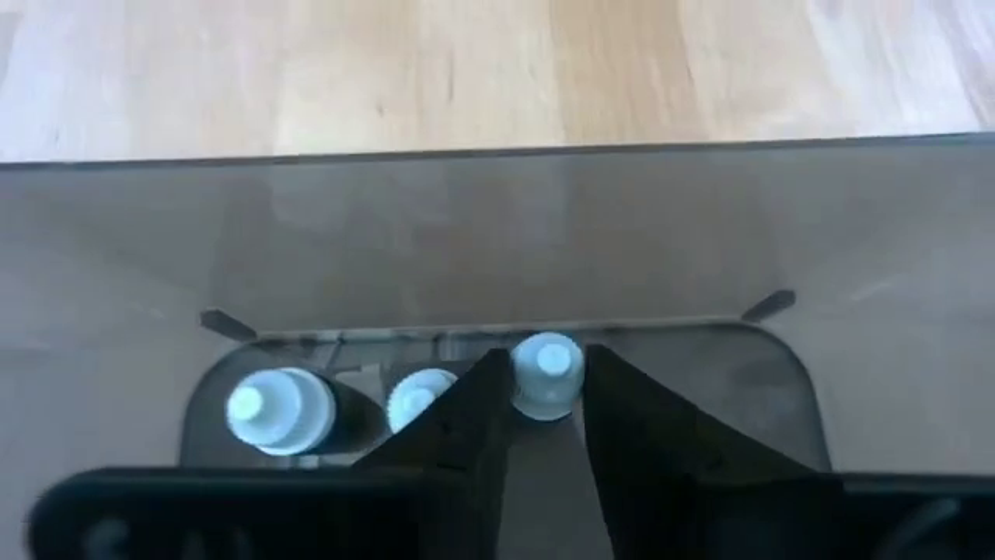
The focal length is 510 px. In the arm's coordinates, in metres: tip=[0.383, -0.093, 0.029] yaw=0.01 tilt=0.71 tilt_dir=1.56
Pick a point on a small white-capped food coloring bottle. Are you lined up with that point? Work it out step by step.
Small white-capped food coloring bottle: at (543, 371)
Going straight down, the gripper lands at: (548, 373)
Error right in the image: about -0.002 m
Error up in the image: about -0.002 m
Image right, in the arm's axes = (cos(yaw), sin(yaw)) = (cos(0.01), sin(0.01)) = (1.000, 0.010)
Image up, in the arm's axes = (-sin(yaw), cos(yaw)) = (-0.010, 1.000)
Move = error right * image right + error up * image up = -0.002 * (1.000, 0.010) + (-0.002) * (-0.010, 1.000) = (-0.002, -0.002) m
New position = tip + move = (0.383, -0.093) + (-0.002, -0.002) = (0.381, -0.095) m
Length of the move = sqrt((-0.002)^2 + (-0.002)^2) = 0.003 m
Lined up (within 0.02 m)? 0.003 < 0.02, so yes
